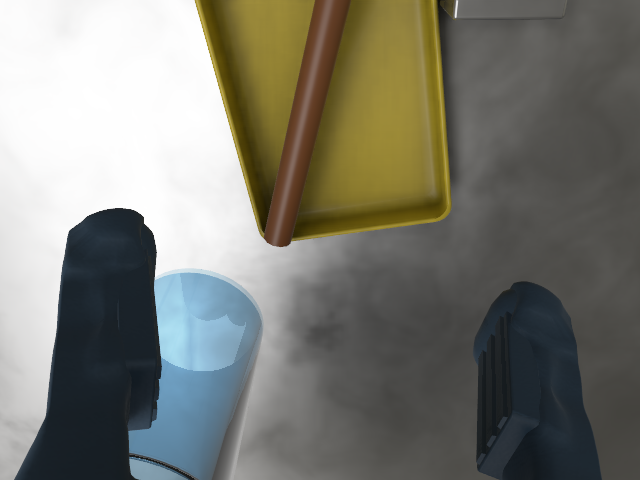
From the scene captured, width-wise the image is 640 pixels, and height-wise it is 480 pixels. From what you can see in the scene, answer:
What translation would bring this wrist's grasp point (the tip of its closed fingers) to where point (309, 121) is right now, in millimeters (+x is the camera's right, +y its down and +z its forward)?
(-6, -68, 144)

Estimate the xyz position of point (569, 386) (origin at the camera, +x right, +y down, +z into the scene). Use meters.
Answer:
(0.046, 0.027, 0.102)

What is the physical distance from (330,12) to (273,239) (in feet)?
0.401

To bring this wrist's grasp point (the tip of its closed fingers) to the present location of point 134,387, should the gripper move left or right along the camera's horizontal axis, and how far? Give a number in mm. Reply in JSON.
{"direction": "left", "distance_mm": 30}

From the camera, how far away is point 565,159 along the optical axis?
30.8 centimetres

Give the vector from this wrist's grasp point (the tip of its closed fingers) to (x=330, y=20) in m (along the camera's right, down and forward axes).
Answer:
(0.004, -0.107, 0.118)

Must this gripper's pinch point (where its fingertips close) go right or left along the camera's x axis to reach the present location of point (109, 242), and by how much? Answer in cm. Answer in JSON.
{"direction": "left", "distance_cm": 3.9}

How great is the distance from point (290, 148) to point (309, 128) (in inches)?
0.58

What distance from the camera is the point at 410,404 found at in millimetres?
413

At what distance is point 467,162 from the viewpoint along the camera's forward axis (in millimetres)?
312

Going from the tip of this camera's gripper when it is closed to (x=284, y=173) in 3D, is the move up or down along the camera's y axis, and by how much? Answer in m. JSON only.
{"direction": "up", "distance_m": 0.044}

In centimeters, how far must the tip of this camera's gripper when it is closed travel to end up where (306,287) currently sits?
24.0

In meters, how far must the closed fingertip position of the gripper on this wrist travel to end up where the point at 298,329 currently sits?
0.264

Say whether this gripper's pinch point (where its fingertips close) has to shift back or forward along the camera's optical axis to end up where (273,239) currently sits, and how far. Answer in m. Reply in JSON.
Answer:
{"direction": "forward", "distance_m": 0.182}

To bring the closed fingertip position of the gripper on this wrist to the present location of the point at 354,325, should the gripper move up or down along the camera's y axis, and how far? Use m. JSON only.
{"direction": "down", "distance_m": 0.049}

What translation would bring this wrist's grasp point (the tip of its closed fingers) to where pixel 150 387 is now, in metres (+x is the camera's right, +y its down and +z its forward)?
(-0.027, 0.013, -0.037)

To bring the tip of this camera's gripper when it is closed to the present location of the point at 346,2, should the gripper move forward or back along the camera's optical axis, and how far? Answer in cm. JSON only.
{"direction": "forward", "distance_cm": 11.6}

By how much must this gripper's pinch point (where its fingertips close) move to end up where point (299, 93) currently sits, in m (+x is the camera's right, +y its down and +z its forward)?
(-0.011, -0.080, 0.139)

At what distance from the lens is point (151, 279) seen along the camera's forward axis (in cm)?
10.1
